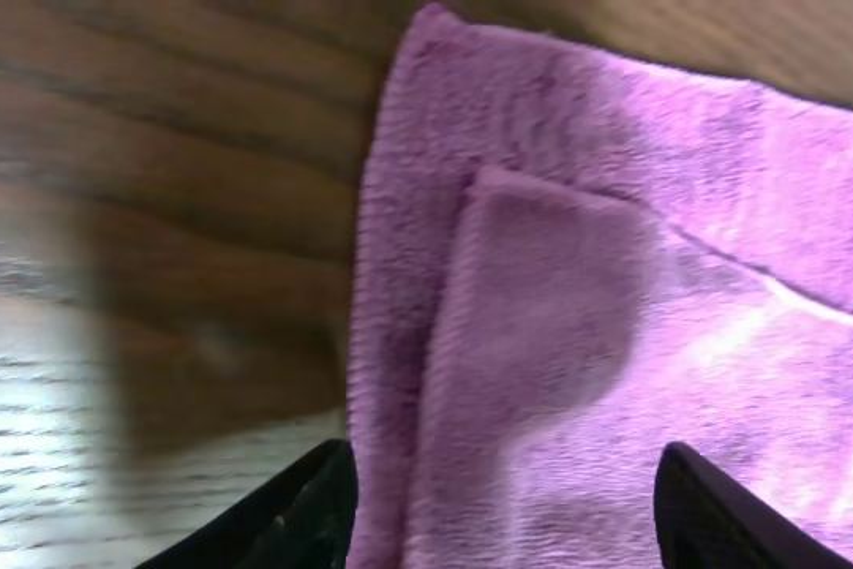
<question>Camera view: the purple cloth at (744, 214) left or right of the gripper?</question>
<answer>right</answer>
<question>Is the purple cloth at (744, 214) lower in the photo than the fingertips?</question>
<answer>no</answer>
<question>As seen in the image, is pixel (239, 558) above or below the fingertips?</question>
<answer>below</answer>
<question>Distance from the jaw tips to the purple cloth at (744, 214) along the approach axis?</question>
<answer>~0.075 m</answer>
